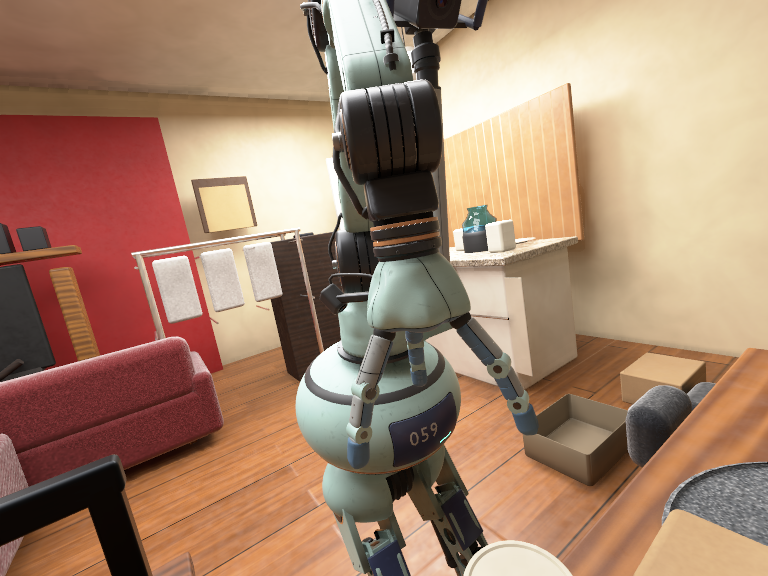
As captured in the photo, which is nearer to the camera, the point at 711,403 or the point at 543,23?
the point at 711,403

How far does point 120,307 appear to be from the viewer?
339.8 centimetres

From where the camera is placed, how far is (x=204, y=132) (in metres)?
3.886

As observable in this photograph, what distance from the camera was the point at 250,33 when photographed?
2937mm

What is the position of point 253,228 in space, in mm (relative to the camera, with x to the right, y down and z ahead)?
(-1541, -703, 4203)

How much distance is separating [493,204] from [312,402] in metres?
2.949

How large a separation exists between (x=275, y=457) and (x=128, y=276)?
252.1 cm

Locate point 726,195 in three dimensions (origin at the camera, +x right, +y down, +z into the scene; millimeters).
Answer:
(2054, -555, 2135)

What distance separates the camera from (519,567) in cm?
34.9

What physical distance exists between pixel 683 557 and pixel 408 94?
414 mm

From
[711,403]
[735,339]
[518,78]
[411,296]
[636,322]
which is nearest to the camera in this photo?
[411,296]

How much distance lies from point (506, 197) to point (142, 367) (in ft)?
9.631

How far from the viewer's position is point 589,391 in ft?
7.139

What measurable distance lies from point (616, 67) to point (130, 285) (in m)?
4.415

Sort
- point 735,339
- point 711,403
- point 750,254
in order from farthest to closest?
point 735,339 → point 750,254 → point 711,403

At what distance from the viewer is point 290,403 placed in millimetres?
2758

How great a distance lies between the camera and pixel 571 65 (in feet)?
8.731

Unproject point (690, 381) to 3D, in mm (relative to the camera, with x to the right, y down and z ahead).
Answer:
(1559, 476, 1811)

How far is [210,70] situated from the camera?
3394 mm

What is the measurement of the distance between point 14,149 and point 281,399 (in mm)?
3053

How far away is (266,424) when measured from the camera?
2.491m

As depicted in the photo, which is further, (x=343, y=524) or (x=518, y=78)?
(x=518, y=78)

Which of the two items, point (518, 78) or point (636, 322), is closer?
point (636, 322)
